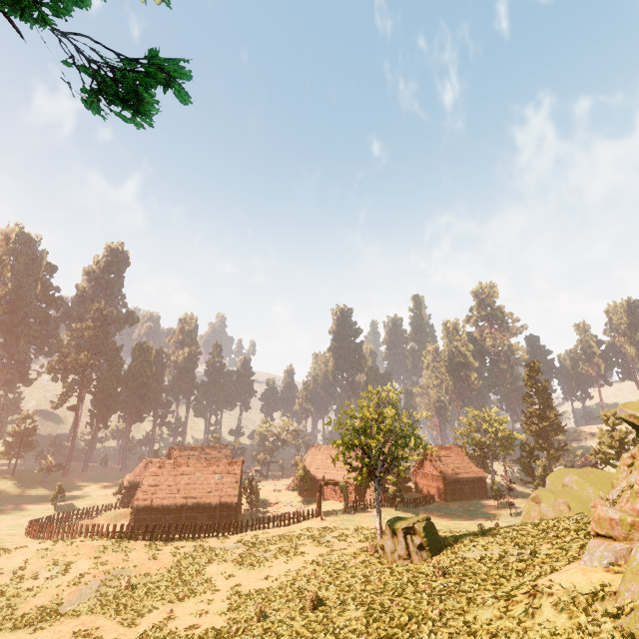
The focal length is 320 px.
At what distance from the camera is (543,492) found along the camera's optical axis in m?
26.2

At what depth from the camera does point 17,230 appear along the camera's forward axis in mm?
77688

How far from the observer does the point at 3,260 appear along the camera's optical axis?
7325cm

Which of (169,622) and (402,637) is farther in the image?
(169,622)

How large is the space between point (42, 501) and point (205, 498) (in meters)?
30.2

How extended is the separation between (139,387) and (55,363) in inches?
729

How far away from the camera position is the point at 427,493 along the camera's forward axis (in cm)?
5416

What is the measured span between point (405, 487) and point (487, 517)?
15.7m

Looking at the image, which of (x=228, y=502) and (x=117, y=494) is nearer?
(x=228, y=502)

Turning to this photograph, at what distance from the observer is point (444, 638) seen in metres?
10.6

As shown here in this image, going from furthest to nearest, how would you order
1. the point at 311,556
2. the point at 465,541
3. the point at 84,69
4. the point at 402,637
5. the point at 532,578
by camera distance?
1. the point at 311,556
2. the point at 465,541
3. the point at 532,578
4. the point at 402,637
5. the point at 84,69

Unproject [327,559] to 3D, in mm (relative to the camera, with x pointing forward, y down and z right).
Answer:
(23375, 17568, 621)

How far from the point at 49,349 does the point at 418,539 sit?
9256 cm

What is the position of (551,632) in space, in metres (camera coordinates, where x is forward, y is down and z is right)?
(8.38, 8.21, 6.09)

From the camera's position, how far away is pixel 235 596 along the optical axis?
1975 cm

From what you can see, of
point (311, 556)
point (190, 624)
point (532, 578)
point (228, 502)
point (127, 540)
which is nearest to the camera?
point (532, 578)

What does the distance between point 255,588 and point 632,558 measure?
2069cm

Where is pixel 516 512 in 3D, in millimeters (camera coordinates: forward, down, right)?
(42281, 25567, 26095)

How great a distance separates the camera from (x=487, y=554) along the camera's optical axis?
1748 cm

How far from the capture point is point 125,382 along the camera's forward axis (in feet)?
253

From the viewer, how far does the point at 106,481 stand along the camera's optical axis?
63969 millimetres

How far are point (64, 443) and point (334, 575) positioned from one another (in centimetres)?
8536

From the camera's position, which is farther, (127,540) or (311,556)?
(127,540)
